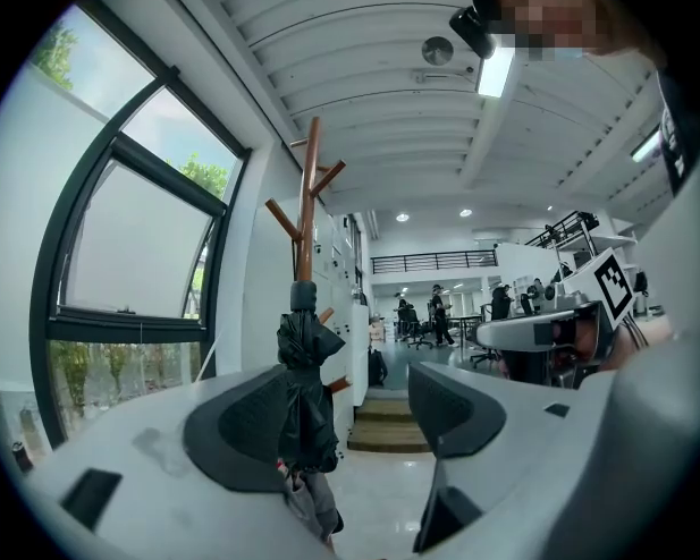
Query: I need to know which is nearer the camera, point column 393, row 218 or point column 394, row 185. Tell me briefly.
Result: Point column 394, row 185 sits closer.
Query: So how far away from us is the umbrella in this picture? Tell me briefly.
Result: I'd say 20cm.
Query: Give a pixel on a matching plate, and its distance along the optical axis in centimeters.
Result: This photo doesn't show any matching plate.
